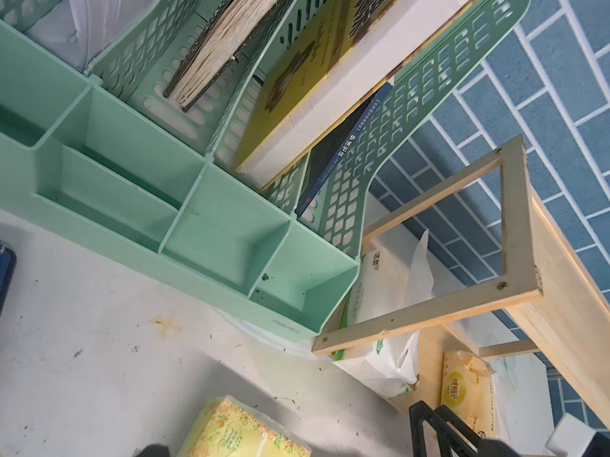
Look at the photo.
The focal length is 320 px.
the shelf near 580,345 z distance from camera: 25 cm
which farther the spot at pixel 187,34 or the spot at pixel 119,131: The spot at pixel 187,34
the spot at pixel 339,363 distance from lens: 32 cm
viewer distance to the spot at pixel 319,351: 34 cm
the shelf near 580,345 ↔ the spot at pixel 539,346 distance: 8 cm
range the spot at pixel 119,131 to the spot at pixel 319,351: 26 cm
farther from camera (the spot at pixel 539,346 vs the spot at pixel 484,190): The spot at pixel 484,190
